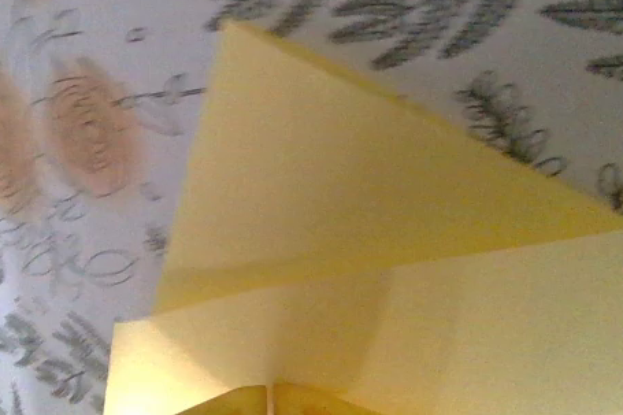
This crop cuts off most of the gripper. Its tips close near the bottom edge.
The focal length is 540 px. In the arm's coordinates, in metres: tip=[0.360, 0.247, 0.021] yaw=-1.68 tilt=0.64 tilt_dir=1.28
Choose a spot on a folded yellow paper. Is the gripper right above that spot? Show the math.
Folded yellow paper: pixel (369, 207)
Spot straight below the gripper: (297, 384)
Gap right in the image ~ 0.014 m
Gap up in the image ~ 0.039 m
Image right, in the arm's axes = (cos(yaw), sin(yaw)) = (cos(-1.68), sin(-1.68)) = (-0.109, -0.994)
Image up, in the arm's axes = (-sin(yaw), cos(yaw)) = (0.994, -0.109)
Move = gap right * image right + gap up * image up = 0.014 * (-0.109, -0.994) + 0.039 * (0.994, -0.109) = (0.037, -0.018) m
Target = tip + move = (0.360, 0.247) + (0.037, -0.018) = (0.397, 0.229) m
Distance to move = sqrt(0.037**2 + (-0.018)**2) = 0.041 m
Lined up (within 0.02 m)? 0.041 >= 0.02, so no
